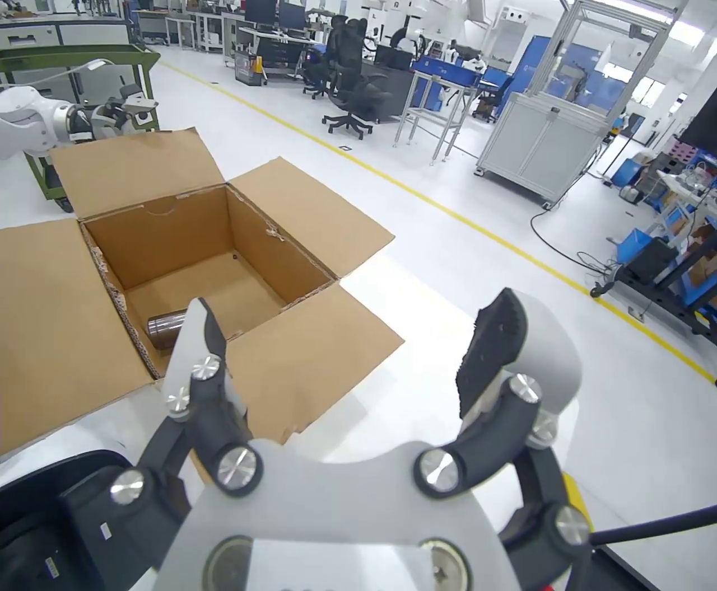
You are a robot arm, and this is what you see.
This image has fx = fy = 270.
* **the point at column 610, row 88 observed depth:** 2.33 m
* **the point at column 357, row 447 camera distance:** 0.38 m
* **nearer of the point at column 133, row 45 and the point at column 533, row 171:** the point at column 133, row 45
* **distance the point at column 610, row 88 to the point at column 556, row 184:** 1.07 m
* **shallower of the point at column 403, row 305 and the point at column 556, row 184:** the point at column 403, row 305
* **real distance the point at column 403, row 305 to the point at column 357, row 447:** 0.29 m
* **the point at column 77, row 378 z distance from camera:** 0.23 m
